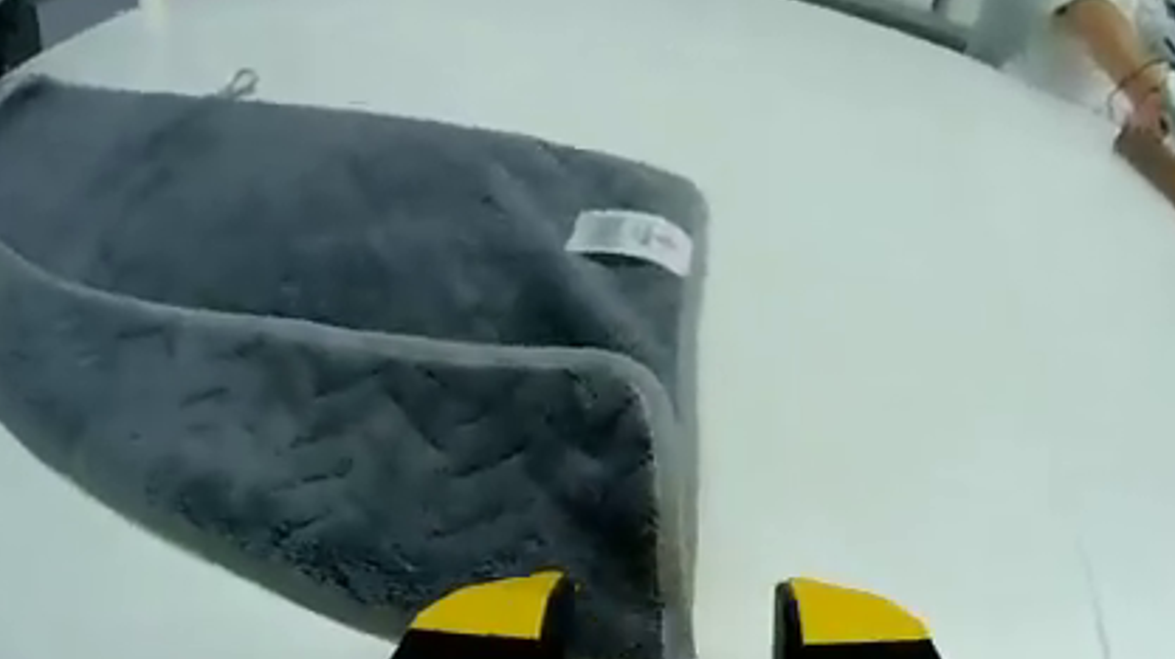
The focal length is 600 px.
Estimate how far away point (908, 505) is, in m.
0.175
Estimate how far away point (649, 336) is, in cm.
20.2
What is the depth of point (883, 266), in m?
0.284
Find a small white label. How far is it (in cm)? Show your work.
Location: (635, 235)
Opposite edges: (577, 225), (693, 250)
Apparent size = √((693 − 577)² + (250 − 225)²) = 119 px
Actual size ≈ 5.0 cm
Distance from the camera = focal length × actual size / apparent size = 600 × 5.0 / 119 = 25.2 cm
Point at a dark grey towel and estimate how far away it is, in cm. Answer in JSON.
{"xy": [302, 333], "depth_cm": 17.1}
